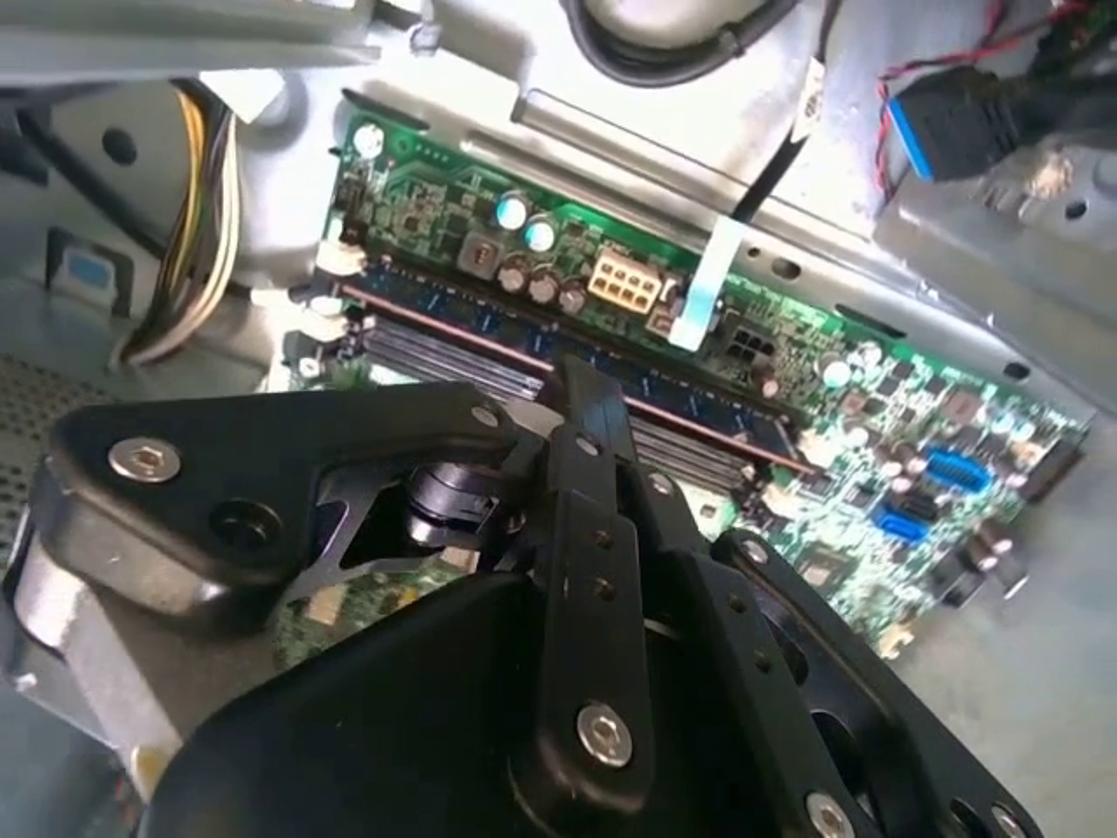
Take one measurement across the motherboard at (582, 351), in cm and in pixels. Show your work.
Actual size ~ 24.1 cm
Endpoints: (325, 233), (1013, 550)
Apparent size = sqrt((1013 - 325)**2 + (550 - 233)**2) = 758 px
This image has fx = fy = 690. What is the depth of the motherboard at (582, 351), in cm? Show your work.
Depth = focal length * actual size / apparent size = 690 * 24.1 / 758 = 21.9 cm
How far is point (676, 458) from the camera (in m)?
0.22
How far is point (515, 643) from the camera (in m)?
0.08
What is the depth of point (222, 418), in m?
0.08
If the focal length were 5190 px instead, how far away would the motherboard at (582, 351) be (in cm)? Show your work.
Depth = focal length * actual size / apparent size = 5190 * 24.1 / 758 = 165.0 cm
